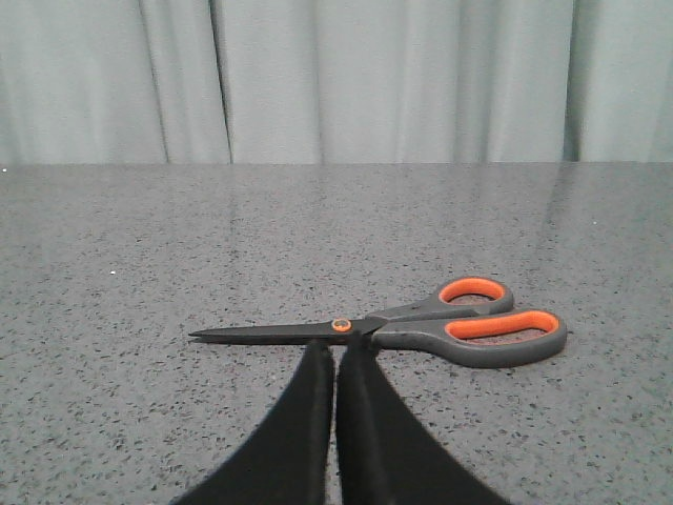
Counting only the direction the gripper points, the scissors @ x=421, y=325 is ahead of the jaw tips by 146mm.
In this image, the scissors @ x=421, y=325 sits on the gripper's right.
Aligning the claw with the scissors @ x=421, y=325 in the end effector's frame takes 48mm right and 74mm down.
